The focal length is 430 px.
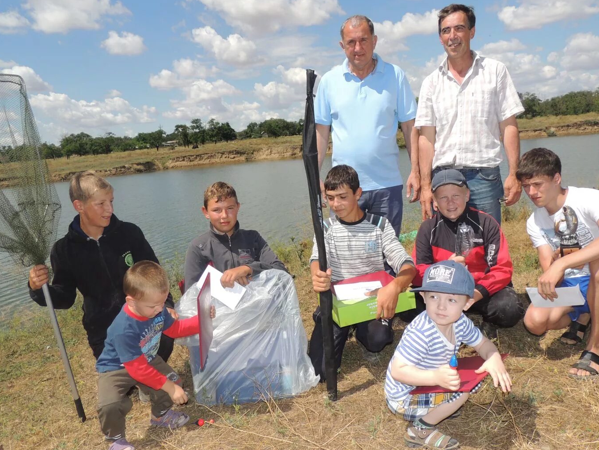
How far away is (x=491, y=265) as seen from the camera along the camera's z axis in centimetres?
315

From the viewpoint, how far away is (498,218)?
11.8 ft

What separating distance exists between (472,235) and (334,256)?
1.05 metres

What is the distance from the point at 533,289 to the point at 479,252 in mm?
439

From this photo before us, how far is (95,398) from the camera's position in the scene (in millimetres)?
3442

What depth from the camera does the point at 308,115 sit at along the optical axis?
2.58 meters

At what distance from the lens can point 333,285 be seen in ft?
10.3

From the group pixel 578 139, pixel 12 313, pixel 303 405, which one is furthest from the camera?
pixel 578 139

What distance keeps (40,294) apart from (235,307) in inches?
59.5

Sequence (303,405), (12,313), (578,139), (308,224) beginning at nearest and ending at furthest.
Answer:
1. (303,405)
2. (12,313)
3. (308,224)
4. (578,139)

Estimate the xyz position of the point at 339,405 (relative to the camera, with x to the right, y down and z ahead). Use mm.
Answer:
(263, 1162, 2747)

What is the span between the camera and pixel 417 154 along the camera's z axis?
150 inches

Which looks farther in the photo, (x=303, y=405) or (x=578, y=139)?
(x=578, y=139)

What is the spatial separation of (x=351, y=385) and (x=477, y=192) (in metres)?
1.86

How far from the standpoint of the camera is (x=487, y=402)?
2.58m

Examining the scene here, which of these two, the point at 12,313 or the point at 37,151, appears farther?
the point at 12,313

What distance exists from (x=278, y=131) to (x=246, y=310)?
7338cm

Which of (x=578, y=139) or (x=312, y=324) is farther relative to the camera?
(x=578, y=139)

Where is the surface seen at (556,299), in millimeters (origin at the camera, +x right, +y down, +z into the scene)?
(1724, 500, 2805)

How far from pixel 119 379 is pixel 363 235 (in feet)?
6.20

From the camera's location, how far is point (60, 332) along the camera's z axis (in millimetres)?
3054

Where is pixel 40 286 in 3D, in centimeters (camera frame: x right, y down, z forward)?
(-186, 45, 314)

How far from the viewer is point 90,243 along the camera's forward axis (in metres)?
3.32
